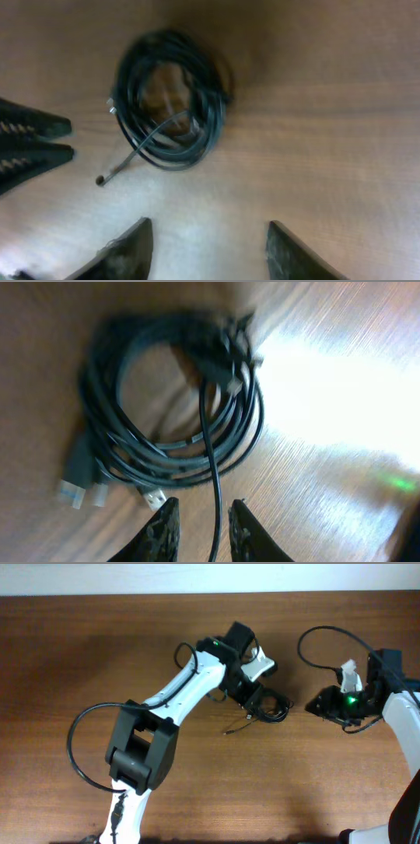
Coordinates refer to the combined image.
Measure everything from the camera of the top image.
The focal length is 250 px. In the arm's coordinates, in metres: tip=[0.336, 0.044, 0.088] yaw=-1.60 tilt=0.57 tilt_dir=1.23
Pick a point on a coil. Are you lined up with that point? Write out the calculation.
Coil: pixel (206, 133)
Going straight down, the gripper lands at: (285, 159)
Offset right in the image ≈ -0.059 m
Offset up in the image ≈ 0.012 m
Image right, in the arm's axes = (cos(yaw), sin(yaw)) = (cos(-1.60), sin(-1.60)) = (-0.029, -1.000)
Image up, in the arm's axes = (-sin(yaw), cos(yaw)) = (1.000, -0.029)
Move = offset right × image right + offset up × image up = -0.059 × (-0.029, -1.000) + 0.012 × (1.000, -0.029) = (0.014, 0.059) m
New position = tip + move = (0.336, 0.044) + (0.014, 0.059) = (0.350, 0.103) m
Length of the move = √(0.014² + 0.059²) = 0.061 m
Lined up (within 0.02 m)? 0.061 ≥ 0.02, so no
